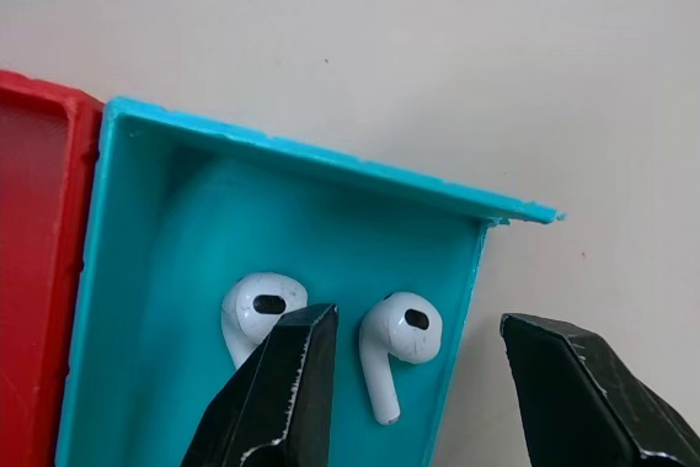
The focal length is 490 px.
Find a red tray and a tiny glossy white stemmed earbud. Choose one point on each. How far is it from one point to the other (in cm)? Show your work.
Red tray: at (51, 122), depth ≈ 7.9 cm
Tiny glossy white stemmed earbud: at (402, 327), depth ≈ 10.3 cm
Gap in the image plane ≈ 6.8 cm
Depth gap = 10.3 - 7.9 = 2.4 cm
Straight-line distance = √(gap in the image plane² + depth gap²) = √(6.8² + 2.4²) = 7.2 cm
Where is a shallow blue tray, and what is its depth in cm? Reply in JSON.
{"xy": [203, 202], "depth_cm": 10.0}
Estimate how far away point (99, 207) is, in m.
0.07
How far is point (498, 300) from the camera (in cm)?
11.5
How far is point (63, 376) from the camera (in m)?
0.08
